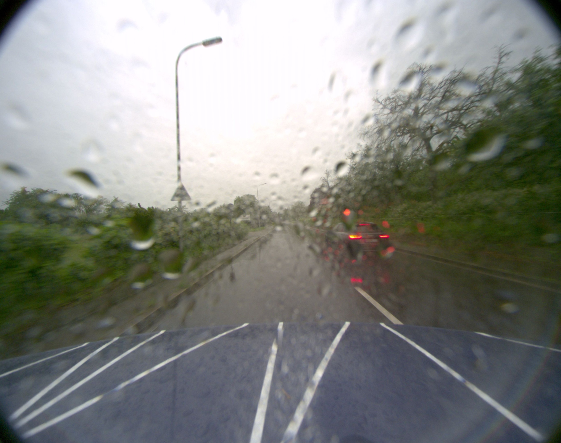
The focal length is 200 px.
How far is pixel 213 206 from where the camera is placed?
46245 millimetres

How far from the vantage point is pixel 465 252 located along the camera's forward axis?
24.5 ft

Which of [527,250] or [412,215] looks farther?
[412,215]

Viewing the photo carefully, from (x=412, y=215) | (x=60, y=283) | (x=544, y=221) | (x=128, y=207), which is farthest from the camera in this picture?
(x=128, y=207)

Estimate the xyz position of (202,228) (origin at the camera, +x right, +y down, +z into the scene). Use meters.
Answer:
(-4.23, 0.24, 10.49)

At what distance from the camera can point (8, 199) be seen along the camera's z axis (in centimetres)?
4381

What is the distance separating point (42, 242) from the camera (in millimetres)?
3335

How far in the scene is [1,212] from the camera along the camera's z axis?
3922cm

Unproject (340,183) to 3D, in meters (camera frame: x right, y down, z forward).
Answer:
(8.81, -6.09, 29.61)

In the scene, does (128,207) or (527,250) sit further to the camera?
(128,207)

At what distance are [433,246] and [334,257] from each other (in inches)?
193

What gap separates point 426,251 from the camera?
8637 mm

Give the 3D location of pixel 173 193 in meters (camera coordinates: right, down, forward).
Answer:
(-4.06, -1.15, 7.42)

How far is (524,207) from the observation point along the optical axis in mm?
8327

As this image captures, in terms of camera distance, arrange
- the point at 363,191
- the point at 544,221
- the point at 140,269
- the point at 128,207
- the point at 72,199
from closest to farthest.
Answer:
the point at 140,269
the point at 544,221
the point at 363,191
the point at 128,207
the point at 72,199

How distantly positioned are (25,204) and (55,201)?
18.1ft

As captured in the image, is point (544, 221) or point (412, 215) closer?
point (544, 221)

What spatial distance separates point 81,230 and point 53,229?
8.80 m

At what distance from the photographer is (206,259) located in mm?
9973

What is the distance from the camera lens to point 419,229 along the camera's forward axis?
1003 cm

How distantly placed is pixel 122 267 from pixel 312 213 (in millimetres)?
76732

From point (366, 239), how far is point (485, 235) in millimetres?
4493

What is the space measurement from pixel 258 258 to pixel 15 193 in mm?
69429
